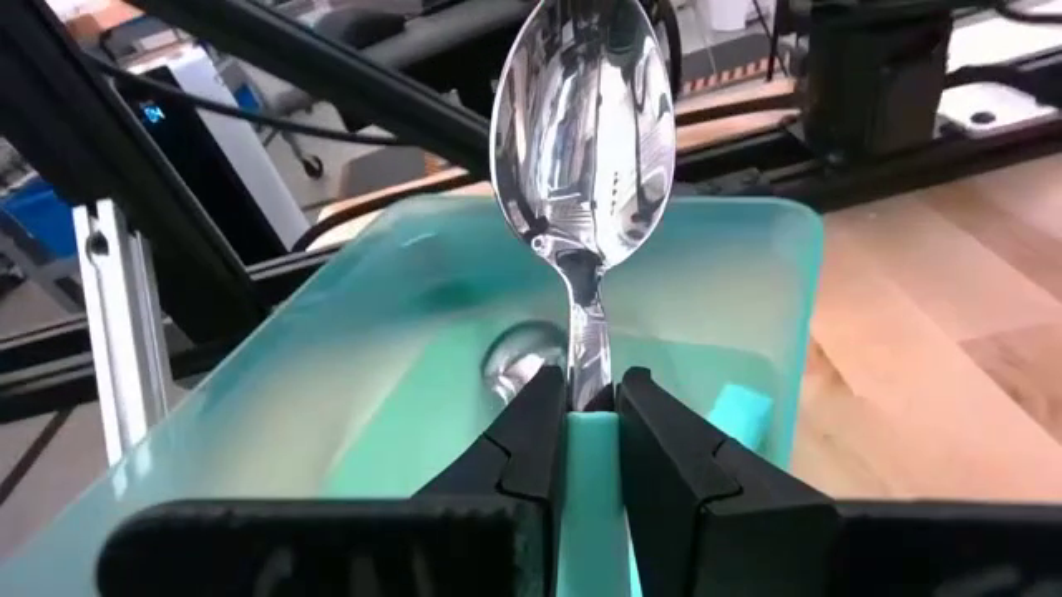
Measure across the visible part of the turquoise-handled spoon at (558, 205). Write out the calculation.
Real span ≈ 3.3 cm
Opposite edges: (500, 205), (664, 205)
Span in pixels = 664 - 500 = 164 px
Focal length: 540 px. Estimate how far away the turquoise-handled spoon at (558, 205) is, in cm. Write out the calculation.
Depth = focal length × real span / span in pixels = 540 × 3.3 / 164 = 10.9 cm
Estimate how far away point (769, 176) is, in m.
0.290
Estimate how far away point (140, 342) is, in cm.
23.9
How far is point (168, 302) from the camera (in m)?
0.270
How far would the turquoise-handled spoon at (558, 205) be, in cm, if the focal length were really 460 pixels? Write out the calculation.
Depth = focal length × real span / span in pixels = 460 × 3.3 / 164 = 9.3 cm
